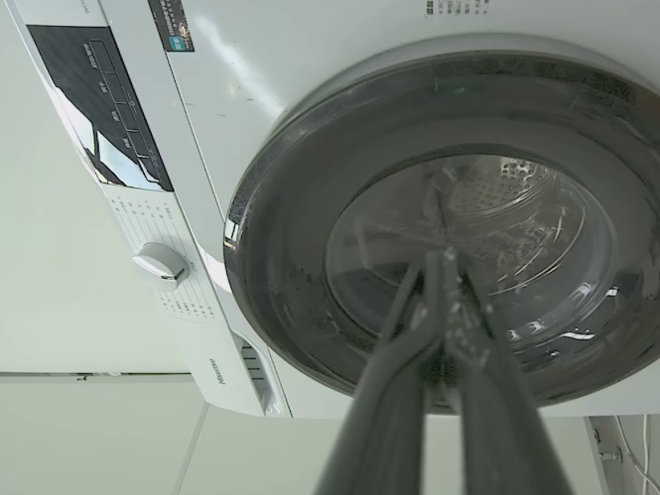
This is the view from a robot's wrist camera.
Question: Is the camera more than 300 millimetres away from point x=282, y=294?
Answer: yes

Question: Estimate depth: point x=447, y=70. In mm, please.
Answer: about 351 millimetres

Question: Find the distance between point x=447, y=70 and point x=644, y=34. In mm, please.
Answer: about 160 millimetres

